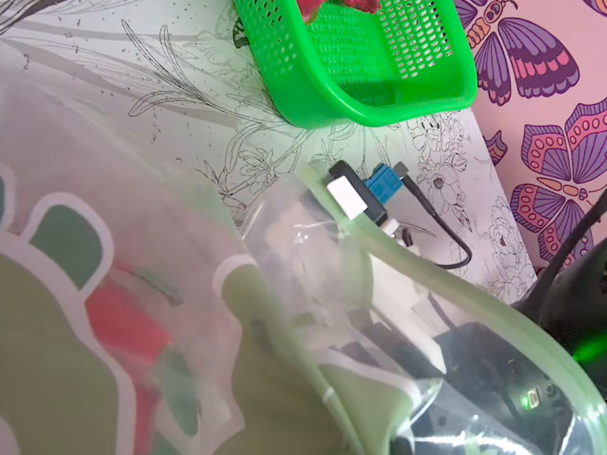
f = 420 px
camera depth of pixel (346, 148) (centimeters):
44
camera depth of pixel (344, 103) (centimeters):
31
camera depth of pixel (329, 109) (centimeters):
35
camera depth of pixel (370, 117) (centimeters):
32
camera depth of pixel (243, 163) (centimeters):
37
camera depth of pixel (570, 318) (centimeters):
16
